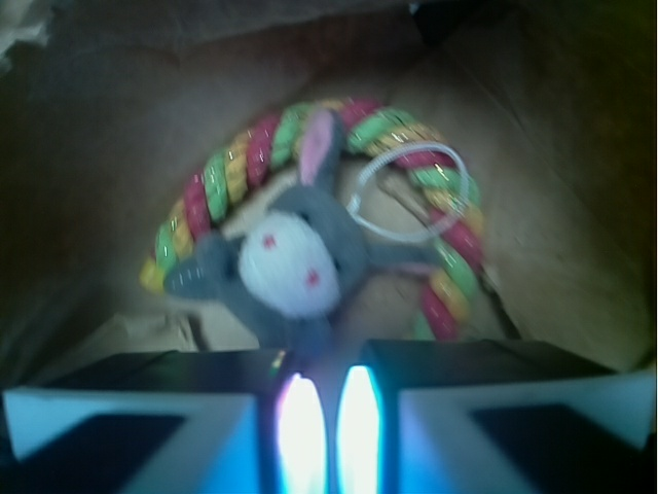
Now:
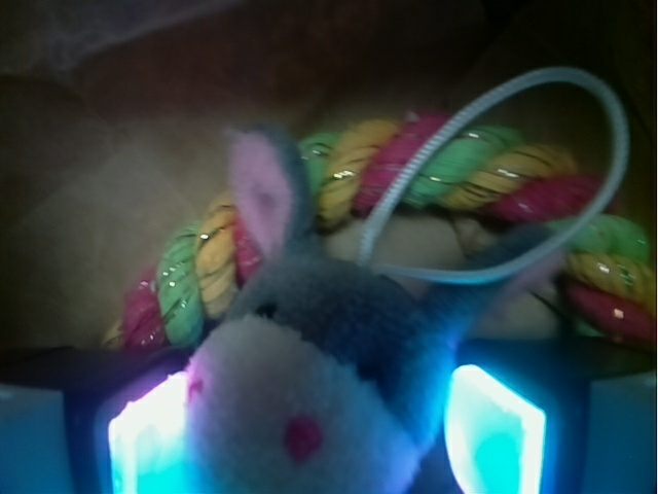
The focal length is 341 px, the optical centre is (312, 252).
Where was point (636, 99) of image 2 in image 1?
[519, 103]
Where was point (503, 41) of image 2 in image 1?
[432, 58]
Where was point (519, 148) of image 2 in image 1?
[407, 125]
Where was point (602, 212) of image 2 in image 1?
[451, 166]
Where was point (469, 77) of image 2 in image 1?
[405, 80]
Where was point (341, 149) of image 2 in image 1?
[313, 114]
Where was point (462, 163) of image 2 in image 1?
[374, 129]
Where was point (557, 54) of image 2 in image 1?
[467, 69]
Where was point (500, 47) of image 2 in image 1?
[429, 62]
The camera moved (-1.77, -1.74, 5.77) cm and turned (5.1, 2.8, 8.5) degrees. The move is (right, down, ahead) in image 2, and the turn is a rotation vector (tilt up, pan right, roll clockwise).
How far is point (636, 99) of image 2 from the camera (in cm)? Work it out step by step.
Same point in image 1: (519, 103)
Lens distortion: too large to triangulate
Depth by eye ≈ 7.5 cm
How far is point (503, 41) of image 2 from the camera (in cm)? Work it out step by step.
Same point in image 1: (432, 58)
Lens distortion: too large to triangulate
Depth by eye ≈ 7.9 cm
